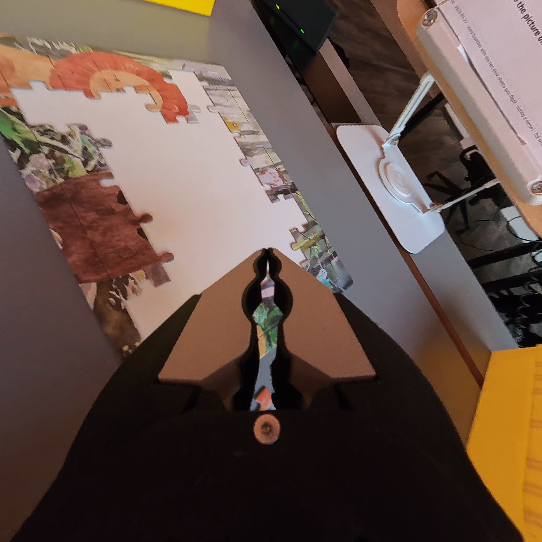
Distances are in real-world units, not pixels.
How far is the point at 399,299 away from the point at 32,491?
330 mm

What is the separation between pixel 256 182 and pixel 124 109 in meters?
0.124

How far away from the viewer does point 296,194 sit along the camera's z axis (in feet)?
0.844

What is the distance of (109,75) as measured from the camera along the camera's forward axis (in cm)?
19.5

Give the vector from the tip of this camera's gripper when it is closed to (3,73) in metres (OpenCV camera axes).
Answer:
(-0.184, -0.124, 0.004)

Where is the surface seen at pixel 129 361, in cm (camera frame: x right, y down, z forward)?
(-4.3, 2.7, 6.9)

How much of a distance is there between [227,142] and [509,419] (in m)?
0.423

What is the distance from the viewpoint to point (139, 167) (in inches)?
7.11

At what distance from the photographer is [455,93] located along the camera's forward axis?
227 millimetres

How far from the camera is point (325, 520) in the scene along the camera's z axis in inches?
1.52

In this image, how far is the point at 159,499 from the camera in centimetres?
4.1

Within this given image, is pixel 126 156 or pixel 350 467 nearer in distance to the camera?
pixel 350 467

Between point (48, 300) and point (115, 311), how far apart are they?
0.033m

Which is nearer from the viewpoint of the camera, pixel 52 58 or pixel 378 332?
pixel 378 332

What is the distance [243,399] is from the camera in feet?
0.529

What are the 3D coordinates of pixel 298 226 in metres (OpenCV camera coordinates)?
(0.029, -0.047, 0.242)

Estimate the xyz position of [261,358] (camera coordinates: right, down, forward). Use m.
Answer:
(-0.007, 0.068, 0.177)

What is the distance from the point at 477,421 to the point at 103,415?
1.249 ft

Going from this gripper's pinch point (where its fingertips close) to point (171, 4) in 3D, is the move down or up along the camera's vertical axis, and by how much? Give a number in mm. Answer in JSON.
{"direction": "up", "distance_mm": 289}

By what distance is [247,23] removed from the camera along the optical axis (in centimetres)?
32.9

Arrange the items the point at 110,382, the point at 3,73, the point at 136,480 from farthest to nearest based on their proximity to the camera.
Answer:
1. the point at 3,73
2. the point at 110,382
3. the point at 136,480

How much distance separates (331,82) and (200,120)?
0.973 ft

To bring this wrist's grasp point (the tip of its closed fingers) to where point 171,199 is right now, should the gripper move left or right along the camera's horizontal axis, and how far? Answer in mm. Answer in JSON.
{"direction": "left", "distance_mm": 79}

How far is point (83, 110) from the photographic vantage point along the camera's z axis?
0.174 meters

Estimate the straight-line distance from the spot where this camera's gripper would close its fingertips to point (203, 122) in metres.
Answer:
0.168

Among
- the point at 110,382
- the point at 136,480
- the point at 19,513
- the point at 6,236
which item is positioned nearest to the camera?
the point at 136,480

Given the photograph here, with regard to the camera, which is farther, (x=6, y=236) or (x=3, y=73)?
(x=3, y=73)
